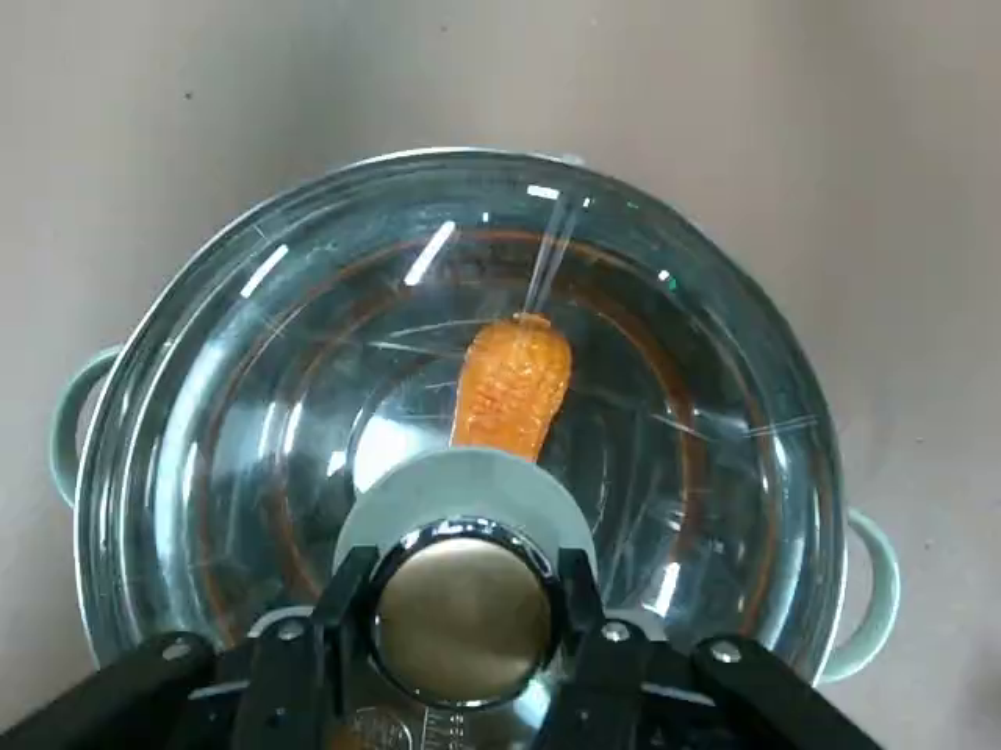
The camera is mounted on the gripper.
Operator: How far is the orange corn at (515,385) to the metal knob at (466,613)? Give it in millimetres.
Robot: Best guess: 122 millimetres.
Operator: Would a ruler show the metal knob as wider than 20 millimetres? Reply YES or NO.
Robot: YES
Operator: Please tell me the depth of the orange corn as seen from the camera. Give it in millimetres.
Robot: That's 236 millimetres.
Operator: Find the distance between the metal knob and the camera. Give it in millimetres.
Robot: Approximately 125 millimetres.
